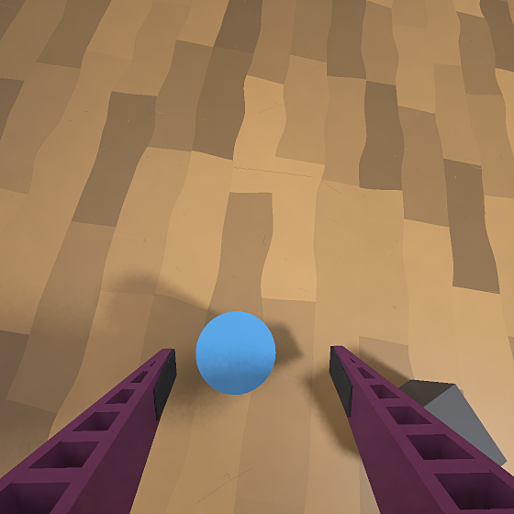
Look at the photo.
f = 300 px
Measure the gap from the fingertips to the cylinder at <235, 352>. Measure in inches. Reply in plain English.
The separation between the fingertips and the cylinder at <235, 352> measures 1.2 inches.
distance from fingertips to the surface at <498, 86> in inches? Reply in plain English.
Straight-line range from the fingertips to the surface at <498, 86>: 11.1 inches.
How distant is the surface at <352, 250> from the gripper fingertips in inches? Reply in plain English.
The separation between the fingertips and the surface at <352, 250> measures 3.4 inches.
